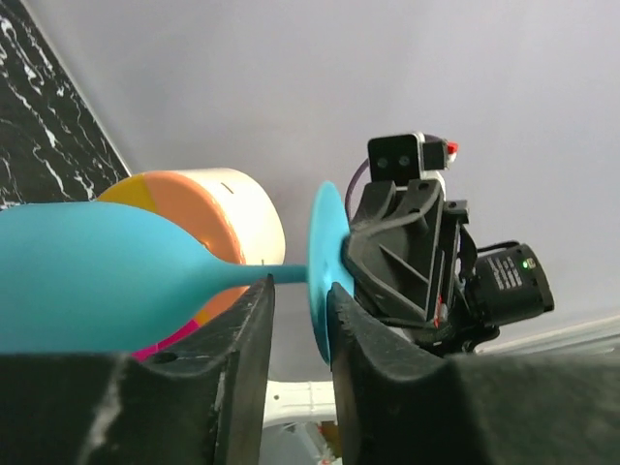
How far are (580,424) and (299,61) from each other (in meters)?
0.643

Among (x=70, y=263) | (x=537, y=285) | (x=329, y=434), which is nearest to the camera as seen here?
(x=70, y=263)

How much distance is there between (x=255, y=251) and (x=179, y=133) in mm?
340

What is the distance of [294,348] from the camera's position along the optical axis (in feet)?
2.799

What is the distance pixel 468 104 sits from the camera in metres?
0.573

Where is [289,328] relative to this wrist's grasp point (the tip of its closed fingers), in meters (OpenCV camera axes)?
(-0.029, 0.187, 0.687)

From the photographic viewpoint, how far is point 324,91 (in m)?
0.613

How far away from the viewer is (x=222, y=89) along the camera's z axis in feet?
2.123

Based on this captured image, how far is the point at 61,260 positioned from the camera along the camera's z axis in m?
0.150

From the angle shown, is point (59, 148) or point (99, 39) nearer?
point (59, 148)

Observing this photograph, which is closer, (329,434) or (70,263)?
(70,263)

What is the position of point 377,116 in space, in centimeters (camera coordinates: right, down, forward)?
(12.0, -19.1, 61.0)

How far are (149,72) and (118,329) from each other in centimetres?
63.5

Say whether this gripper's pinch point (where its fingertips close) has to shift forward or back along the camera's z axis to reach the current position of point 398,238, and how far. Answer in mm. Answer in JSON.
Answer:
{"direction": "forward", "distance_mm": 77}

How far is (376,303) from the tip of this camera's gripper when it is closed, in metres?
0.081

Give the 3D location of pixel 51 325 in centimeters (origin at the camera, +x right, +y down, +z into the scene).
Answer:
(-10.0, 3.6, 14.9)

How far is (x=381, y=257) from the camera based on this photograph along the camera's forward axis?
205 mm

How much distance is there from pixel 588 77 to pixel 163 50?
65.6cm

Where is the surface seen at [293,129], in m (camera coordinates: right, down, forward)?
(-0.017, -0.181, 0.649)

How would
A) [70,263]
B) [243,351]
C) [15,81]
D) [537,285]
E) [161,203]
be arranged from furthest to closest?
[15,81] → [161,203] → [537,285] → [70,263] → [243,351]

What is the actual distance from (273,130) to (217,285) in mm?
537

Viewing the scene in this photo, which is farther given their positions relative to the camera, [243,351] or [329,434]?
[329,434]

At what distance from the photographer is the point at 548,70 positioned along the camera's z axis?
1.745 ft

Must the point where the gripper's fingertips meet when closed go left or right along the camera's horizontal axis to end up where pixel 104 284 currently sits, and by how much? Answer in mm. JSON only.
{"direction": "left", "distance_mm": 76}

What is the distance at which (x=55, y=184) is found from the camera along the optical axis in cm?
54.6

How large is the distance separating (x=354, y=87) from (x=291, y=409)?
49.0 cm

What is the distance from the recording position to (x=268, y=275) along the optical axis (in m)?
0.150
